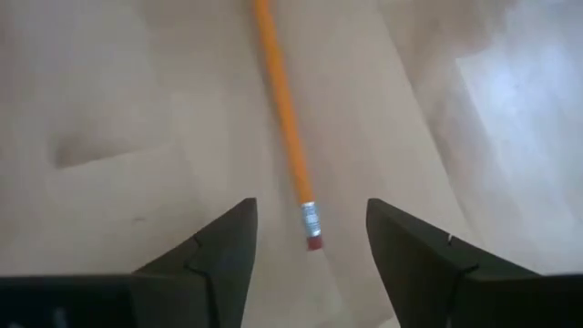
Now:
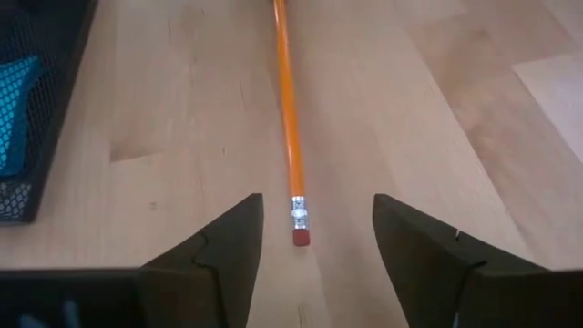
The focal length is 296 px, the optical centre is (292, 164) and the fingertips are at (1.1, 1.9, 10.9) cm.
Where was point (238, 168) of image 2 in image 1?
[230, 170]
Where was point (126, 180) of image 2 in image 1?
[86, 189]
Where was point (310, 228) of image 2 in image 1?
[321, 233]
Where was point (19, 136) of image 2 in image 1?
out of view
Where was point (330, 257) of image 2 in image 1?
[340, 259]
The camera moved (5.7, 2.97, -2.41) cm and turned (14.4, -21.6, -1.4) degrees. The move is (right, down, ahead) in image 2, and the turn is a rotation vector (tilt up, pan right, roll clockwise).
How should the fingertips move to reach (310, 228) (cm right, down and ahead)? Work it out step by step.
In image 1: (321, 233)
Lens distortion: small
Without the rotation = (321, 233) rotated by (-14.4, 21.6, 1.4) degrees = (452, 337)
Shift in x = 452 - 310 = 142 px
Pixels from centre = 452 - 292 = 160 px
Depth = (focal length * move right - pixels from centre * move ahead) / shift = (296 * 5.7 - 160 * (-2.41)) / 142 = (1687.2 - (-385.6)) / 142 = 2072.8 / 142 = 14.6 cm
Right of the camera = (x - centre x) * depth / focal length = (310 - 292) * 14.6 / 296 = 0.9 cm
Down from the camera = (y - centre y) * depth / focal length = (228 - 164) * 14.6 / 296 = 3.2 cm
From the fingertips = (right, down, depth) - fingertips = (0.9, 3.2, 14.6) - (1.1, 1.9, 10.9) = (-0.2, 1.3, 3.7) cm
If I closed now, would that point be between the fingertips? no
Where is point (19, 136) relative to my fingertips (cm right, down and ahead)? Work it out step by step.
In image 1: out of view, so can't triangulate
Estimated depth ≈ 15.4 cm
Right of the camera ≈ -14.4 cm
Down from the camera ≈ -1.5 cm
From the fingertips = (right, down, depth) - fingertips = (-14.4, -1.5, 15.4) - (1.1, 1.9, 10.9) = (-15.5, -3.4, 4.5) cm
If I closed now, would that point be between the fingertips? no
